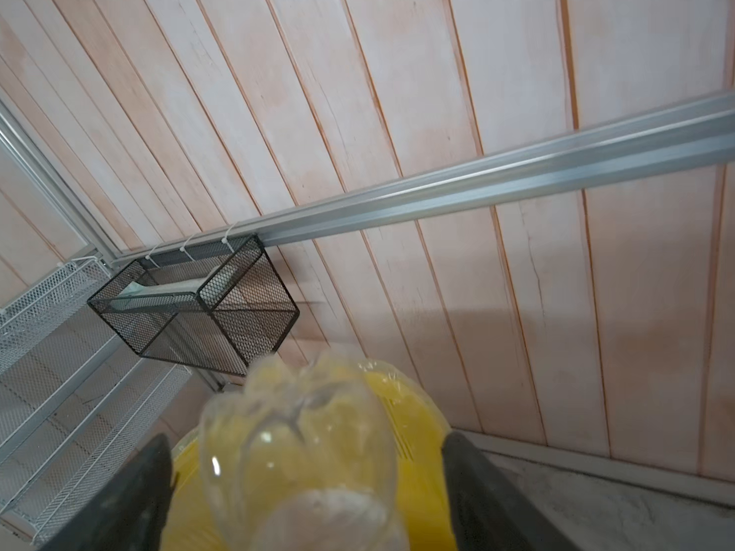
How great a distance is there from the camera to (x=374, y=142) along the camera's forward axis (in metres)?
0.351

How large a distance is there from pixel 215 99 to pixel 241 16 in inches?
4.03

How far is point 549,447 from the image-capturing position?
1.621ft

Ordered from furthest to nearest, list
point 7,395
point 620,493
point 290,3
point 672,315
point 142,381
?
point 142,381 > point 7,395 > point 620,493 > point 672,315 > point 290,3

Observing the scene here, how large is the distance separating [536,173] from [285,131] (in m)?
0.265

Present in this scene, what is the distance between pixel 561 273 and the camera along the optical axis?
356 millimetres

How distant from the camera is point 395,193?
0.345 metres

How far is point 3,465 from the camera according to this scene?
46.0cm

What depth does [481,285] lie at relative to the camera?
0.404m

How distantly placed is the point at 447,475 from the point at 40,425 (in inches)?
29.11

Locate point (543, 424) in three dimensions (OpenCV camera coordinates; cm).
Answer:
(22.7, 18.4, 49.8)

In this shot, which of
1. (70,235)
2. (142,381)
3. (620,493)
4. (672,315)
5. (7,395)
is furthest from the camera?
(142,381)

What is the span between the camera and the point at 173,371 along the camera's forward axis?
0.685 meters

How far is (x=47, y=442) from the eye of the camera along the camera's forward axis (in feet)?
1.666

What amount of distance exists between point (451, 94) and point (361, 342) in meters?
0.375

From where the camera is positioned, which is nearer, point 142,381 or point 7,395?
point 7,395

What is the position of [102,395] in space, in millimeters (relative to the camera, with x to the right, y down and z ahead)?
(-520, 222, 581)

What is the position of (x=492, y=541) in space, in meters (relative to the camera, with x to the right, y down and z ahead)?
(0.026, 0.055, 0.081)

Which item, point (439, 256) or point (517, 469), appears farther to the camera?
point (517, 469)

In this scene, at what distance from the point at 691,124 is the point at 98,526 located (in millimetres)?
334

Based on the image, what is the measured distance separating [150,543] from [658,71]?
345 mm

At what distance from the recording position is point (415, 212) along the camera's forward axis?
1.125 feet

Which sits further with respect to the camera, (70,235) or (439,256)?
(70,235)
